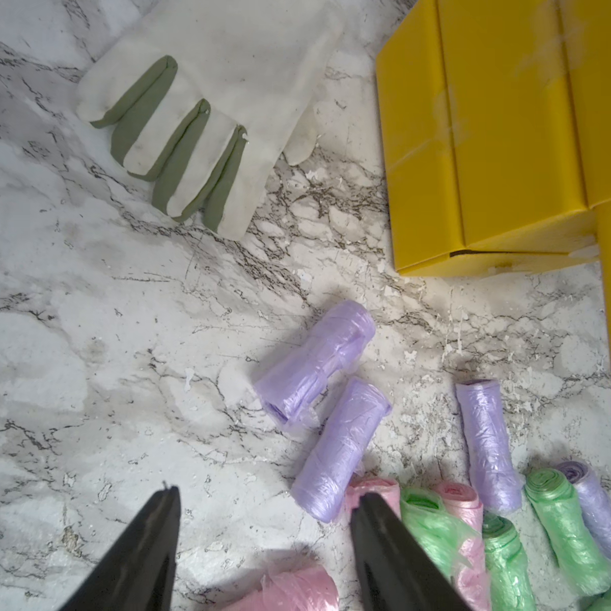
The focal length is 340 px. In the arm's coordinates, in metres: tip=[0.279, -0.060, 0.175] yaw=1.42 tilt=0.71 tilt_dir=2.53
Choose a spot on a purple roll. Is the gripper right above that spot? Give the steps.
Purple roll: pixel (321, 482)
Spot straight below the gripper: (182, 422)
Offset right in the picture: about 0.093 m
Offset up in the picture: about -0.039 m
Picture right, in the arm's axes = (cos(yaw), sin(yaw)) = (cos(1.42), sin(1.42)) = (0.150, 0.989)
Picture up, in the arm's axes = (-sin(yaw), cos(yaw)) = (-0.989, 0.150)
Move = offset right * picture right + offset up * picture up = 0.093 * (0.150, 0.989) + (-0.039) * (-0.989, 0.150) = (0.053, 0.086) m
New position = tip + move = (0.279, -0.060) + (0.053, 0.086) = (0.332, 0.026) m
Distance to move = sqrt(0.053^2 + 0.086^2) = 0.101 m
Lined up (within 0.02 m)? 0.101 >= 0.02, so no
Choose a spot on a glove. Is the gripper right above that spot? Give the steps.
Glove: pixel (202, 85)
Spot straight below the gripper: (182, 422)
Offset right in the picture: about 0.004 m
Offset up in the picture: about 0.237 m
Picture right, in the arm's axes = (cos(yaw), sin(yaw)) = (cos(1.42), sin(1.42)) = (0.150, 0.989)
Picture up, in the arm's axes = (-sin(yaw), cos(yaw)) = (-0.989, 0.150)
Move = offset right * picture right + offset up * picture up = 0.004 * (0.150, 0.989) + 0.237 * (-0.989, 0.150) = (-0.234, 0.040) m
New position = tip + move = (0.279, -0.060) + (-0.234, 0.040) = (0.045, -0.020) m
Distance to move = sqrt((-0.234)^2 + 0.040^2) = 0.237 m
Lined up (within 0.02 m)? 0.237 >= 0.02, so no
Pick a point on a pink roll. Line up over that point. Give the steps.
Pink roll: pixel (460, 497)
Spot straight below the gripper: (182, 422)
Offset right in the picture: about 0.224 m
Offset up in the picture: about -0.065 m
Picture right, in the arm's axes = (cos(yaw), sin(yaw)) = (cos(1.42), sin(1.42)) = (0.150, 0.989)
Picture up, in the arm's axes = (-sin(yaw), cos(yaw)) = (-0.989, 0.150)
Move = offset right * picture right + offset up * picture up = 0.224 * (0.150, 0.989) + (-0.065) * (-0.989, 0.150) = (0.098, 0.212) m
New position = tip + move = (0.279, -0.060) + (0.098, 0.212) = (0.377, 0.152) m
Distance to move = sqrt(0.098^2 + 0.212^2) = 0.234 m
Lined up before moving (within 0.02 m)? 0.234 >= 0.02, so no
